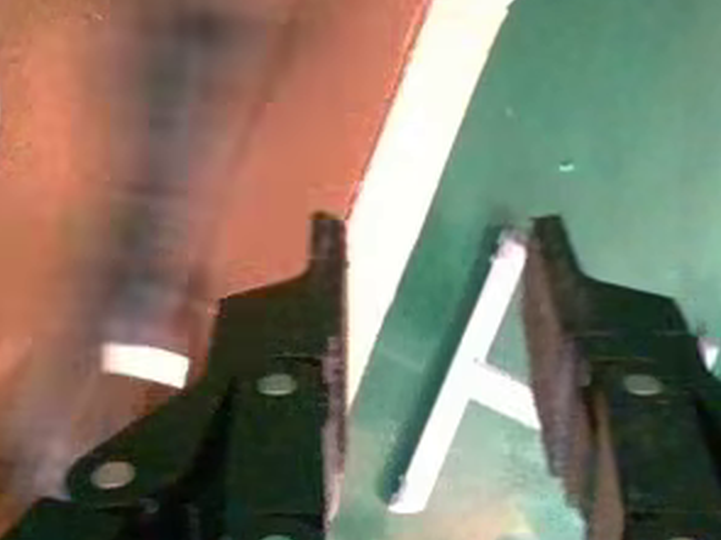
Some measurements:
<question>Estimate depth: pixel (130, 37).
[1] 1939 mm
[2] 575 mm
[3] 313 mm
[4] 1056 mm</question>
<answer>[3] 313 mm</answer>
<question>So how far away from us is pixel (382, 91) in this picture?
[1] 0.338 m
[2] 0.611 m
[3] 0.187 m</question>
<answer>[1] 0.338 m</answer>
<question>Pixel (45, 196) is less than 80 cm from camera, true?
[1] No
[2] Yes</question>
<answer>[2] Yes</answer>
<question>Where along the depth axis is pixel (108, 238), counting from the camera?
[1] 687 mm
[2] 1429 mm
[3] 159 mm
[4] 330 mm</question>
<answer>[4] 330 mm</answer>
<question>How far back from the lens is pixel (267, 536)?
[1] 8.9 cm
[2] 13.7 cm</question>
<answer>[1] 8.9 cm</answer>
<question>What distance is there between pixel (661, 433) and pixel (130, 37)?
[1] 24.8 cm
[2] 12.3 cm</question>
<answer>[1] 24.8 cm</answer>
